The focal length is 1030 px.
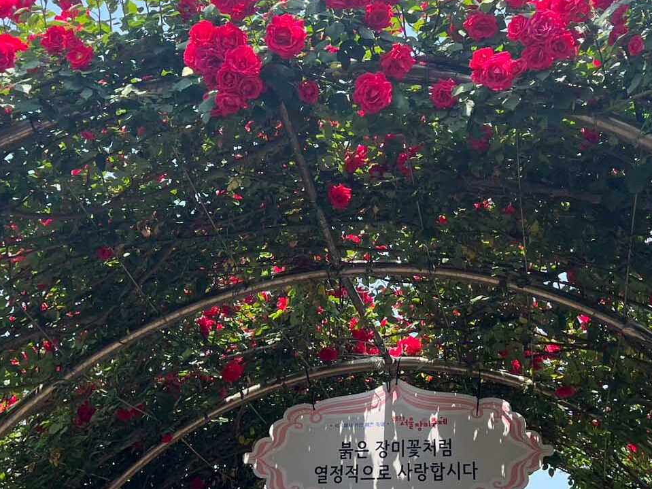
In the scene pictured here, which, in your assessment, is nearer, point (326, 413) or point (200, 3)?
point (200, 3)

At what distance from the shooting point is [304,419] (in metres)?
3.94

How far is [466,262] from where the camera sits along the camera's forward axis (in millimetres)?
3501

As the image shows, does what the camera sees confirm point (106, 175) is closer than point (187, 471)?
Yes

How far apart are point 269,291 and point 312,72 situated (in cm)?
127

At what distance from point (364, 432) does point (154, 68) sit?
172cm

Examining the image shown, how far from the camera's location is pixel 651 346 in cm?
343

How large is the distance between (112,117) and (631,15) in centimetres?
138

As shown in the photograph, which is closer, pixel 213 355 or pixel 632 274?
pixel 632 274

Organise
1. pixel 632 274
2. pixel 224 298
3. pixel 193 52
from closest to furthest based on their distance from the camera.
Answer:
pixel 193 52 → pixel 632 274 → pixel 224 298

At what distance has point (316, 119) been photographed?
3.00 meters

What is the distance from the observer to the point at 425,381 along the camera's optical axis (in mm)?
4924

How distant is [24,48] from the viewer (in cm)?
288

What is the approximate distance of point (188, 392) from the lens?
4611mm

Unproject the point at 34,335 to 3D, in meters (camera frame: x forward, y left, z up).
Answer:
(3.62, 1.00, -0.31)

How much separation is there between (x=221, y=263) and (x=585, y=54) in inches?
65.7

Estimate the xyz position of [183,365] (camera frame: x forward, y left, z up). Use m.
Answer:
(4.40, 0.60, -0.51)

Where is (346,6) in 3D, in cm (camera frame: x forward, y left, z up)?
(257, -5, 60)

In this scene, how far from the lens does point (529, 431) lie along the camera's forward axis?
3.99m

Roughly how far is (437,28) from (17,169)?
1.23 m

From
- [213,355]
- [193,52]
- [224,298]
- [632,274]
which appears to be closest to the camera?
[193,52]

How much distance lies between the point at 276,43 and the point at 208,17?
26 centimetres

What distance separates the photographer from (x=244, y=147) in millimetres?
3124
